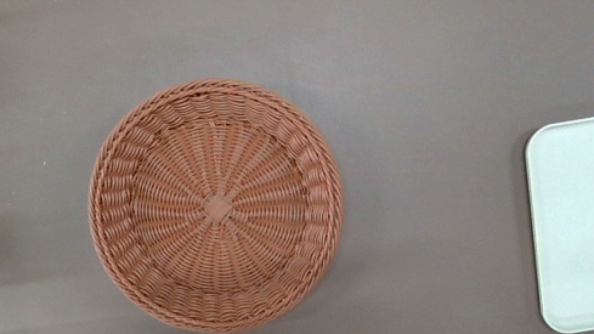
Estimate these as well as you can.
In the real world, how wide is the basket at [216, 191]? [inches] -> Just about 11.4 inches.
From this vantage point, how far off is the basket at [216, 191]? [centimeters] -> 58.0 centimeters, roughly.
